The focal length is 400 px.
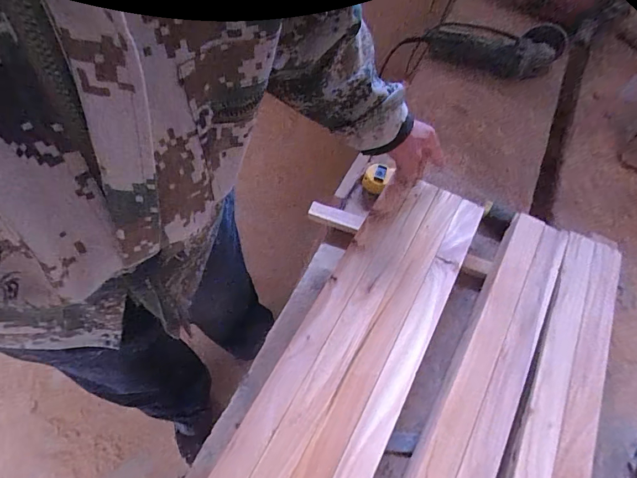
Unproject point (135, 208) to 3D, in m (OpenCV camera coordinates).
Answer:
(-0.118, -0.019, 0.258)

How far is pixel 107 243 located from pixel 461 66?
3.016 ft

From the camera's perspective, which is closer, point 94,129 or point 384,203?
point 94,129

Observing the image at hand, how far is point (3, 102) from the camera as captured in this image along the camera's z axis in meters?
0.20

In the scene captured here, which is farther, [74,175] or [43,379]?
[43,379]

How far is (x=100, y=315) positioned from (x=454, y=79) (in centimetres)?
87.0

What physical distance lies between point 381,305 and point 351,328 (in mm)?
57

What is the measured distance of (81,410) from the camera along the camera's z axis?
117.0 cm

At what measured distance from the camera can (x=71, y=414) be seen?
1.16 meters

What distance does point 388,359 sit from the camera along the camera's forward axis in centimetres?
51.7

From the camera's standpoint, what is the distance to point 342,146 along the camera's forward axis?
1286 millimetres

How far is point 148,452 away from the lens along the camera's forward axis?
3.699ft

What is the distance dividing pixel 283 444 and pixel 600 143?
0.94m

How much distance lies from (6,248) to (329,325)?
1.243ft

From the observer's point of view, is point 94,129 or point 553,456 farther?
point 553,456

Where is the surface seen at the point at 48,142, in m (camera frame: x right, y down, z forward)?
(-0.152, -0.054, 0.224)

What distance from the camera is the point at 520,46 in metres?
0.91

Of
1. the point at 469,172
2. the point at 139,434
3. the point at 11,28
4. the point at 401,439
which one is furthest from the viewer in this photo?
the point at 139,434

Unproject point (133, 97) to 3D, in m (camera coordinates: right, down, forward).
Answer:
(-0.093, -0.071, 0.201)

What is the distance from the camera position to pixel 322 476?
443 mm

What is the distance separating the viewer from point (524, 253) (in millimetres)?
630

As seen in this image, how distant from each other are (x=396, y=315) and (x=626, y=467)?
0.37 m

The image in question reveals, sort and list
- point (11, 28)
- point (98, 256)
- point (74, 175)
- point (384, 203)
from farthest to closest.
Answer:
point (384, 203), point (98, 256), point (74, 175), point (11, 28)
